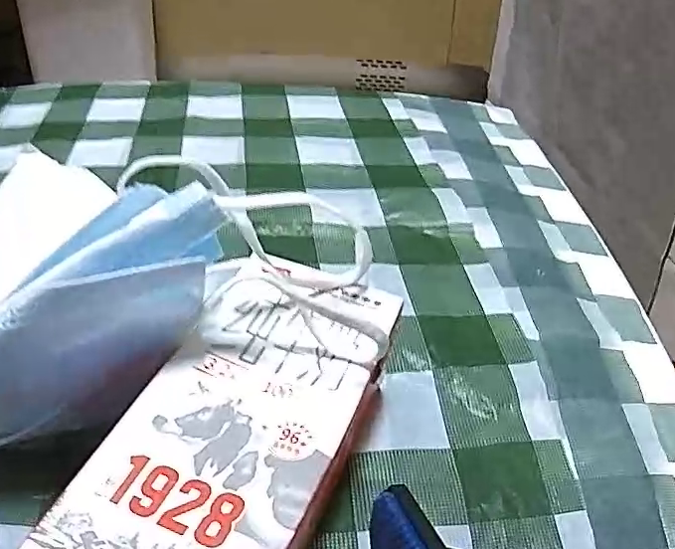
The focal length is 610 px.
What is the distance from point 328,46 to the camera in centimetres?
110.8

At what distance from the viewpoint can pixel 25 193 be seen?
0.218 m

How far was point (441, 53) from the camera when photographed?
114.0 centimetres

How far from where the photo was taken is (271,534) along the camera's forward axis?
11.3 centimetres

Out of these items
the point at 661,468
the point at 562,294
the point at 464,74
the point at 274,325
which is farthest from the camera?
the point at 464,74

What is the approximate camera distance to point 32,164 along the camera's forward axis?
0.751ft

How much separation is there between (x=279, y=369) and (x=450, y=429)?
0.227ft

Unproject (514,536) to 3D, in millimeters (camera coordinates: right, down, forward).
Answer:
(54, 72, 159)

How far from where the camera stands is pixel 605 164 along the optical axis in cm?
71.2

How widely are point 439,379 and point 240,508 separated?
10.4cm

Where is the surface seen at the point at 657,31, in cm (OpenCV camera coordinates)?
(36.4, -26.6, 56.5)

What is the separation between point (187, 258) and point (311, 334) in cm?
3.9

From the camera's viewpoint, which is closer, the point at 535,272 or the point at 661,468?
the point at 661,468

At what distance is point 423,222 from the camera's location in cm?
27.6

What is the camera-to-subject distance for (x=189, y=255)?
0.141 metres

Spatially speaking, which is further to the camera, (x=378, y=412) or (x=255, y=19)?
(x=255, y=19)

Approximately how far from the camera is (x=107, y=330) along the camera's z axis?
13.5 centimetres

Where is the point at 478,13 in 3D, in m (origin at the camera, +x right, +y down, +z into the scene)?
(0.293, -0.496, 1.081)

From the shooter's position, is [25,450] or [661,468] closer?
[25,450]

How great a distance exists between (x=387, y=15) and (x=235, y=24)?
0.924ft

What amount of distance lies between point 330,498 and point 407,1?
107.0 cm

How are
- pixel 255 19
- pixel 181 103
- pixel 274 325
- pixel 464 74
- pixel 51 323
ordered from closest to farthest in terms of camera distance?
pixel 51 323 → pixel 274 325 → pixel 181 103 → pixel 255 19 → pixel 464 74
